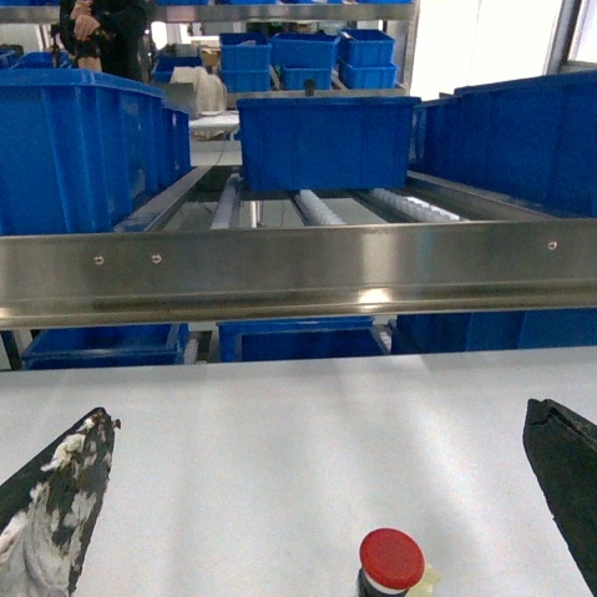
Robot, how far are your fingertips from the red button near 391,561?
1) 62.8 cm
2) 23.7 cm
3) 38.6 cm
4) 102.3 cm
2
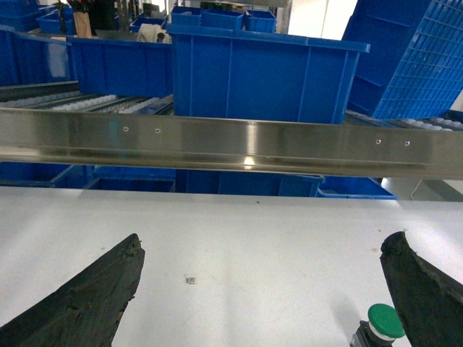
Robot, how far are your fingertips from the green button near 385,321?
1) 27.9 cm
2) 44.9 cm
1
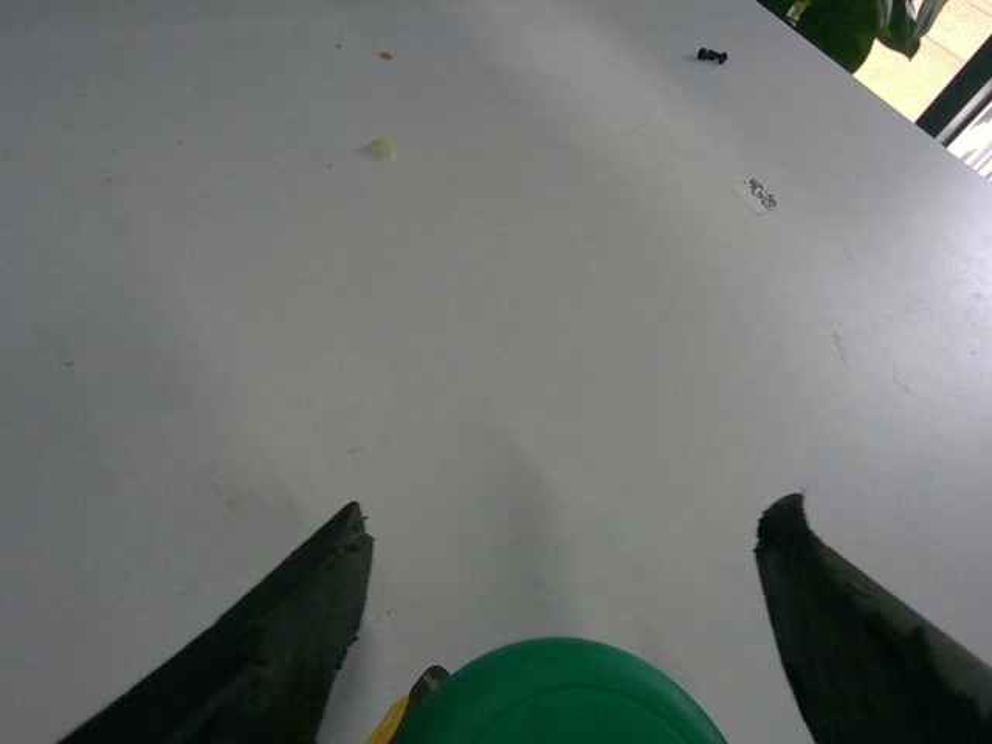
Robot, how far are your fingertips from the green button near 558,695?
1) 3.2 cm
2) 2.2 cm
1
